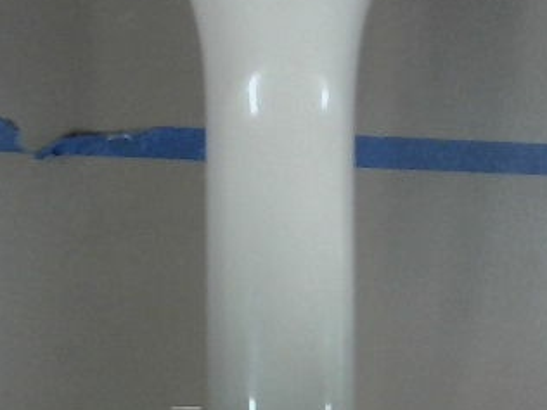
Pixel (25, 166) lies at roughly 0.230 m from the camera.
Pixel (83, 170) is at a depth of 0.233 m.
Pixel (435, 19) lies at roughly 0.236 m from the camera.
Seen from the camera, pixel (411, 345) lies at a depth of 0.269 m.
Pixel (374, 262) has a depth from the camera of 0.257 m.
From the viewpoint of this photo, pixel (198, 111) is 0.233 m away.
